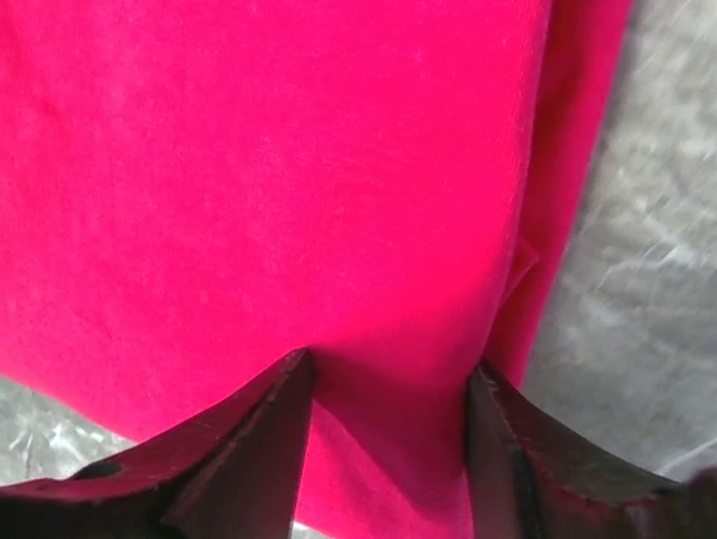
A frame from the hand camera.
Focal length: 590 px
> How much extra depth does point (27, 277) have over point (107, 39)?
43 mm
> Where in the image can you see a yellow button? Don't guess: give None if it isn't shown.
None
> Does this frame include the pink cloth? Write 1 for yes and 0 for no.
1
